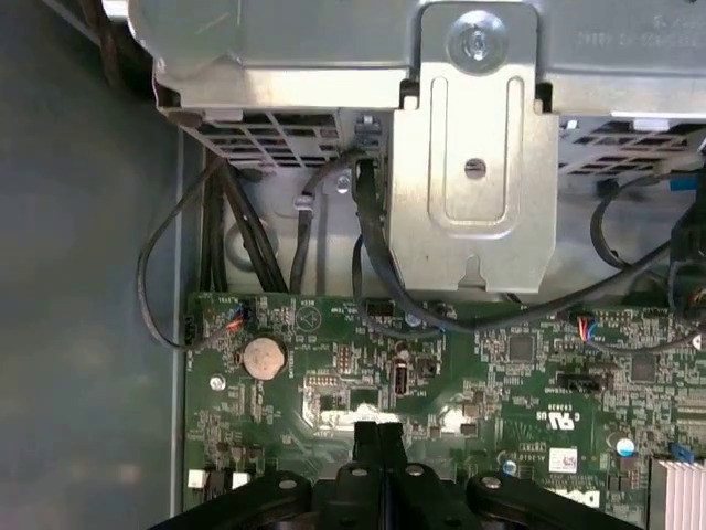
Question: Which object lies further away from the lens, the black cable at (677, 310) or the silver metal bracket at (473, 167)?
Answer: black cable

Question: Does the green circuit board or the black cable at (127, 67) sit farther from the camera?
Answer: green circuit board

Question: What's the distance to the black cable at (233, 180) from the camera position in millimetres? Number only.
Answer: 216

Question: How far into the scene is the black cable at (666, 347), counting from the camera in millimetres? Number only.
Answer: 204

